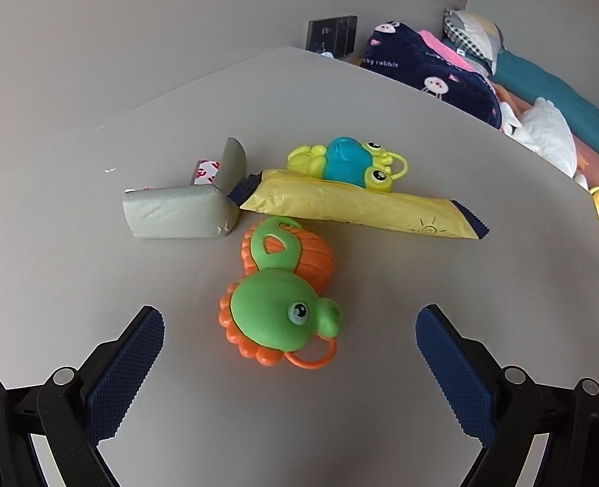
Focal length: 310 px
Is the blue-and-yellow frog toy at (348,161) at less than 10in from the camera?
Yep
In terms of distance to the camera, which is greater: the surface at (455,303) or the grey table at (341,413)?
The surface at (455,303)
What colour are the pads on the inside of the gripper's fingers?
The pads are dark blue.
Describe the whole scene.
A robot gripper with two fingers reaches over a plain grey surface holding two colourful plastic toys, a long yellow packet with dark ends and a greyish open carton. In the background, soft items such as fabric and cushions are piled up near a wall.
Estimate, in the real 3D scene, the distance from the green-and-orange turtle toy at (280,302) to the grey table at (341,413). (in inches)
2.3in
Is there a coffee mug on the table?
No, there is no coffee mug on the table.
